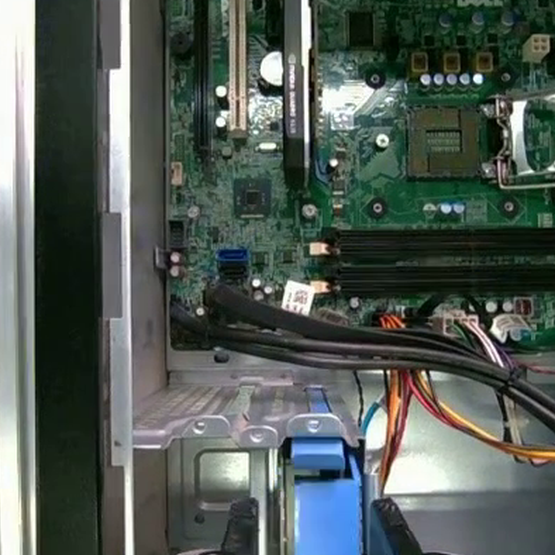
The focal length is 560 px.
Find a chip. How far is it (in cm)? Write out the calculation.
Pixel: (359, 30)
Opposite edges: (360, 11), (360, 48)
Size in the image = 48 − 11 = 37 px
Physical size ≈ 2.1 cm
Distance from the camera = focal length × physical size ÷ size in the image = 560 × 2.1 ÷ 37 = 31.8 cm
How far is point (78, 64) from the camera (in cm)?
16.3
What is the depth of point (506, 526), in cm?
32.8
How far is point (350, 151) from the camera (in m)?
0.318
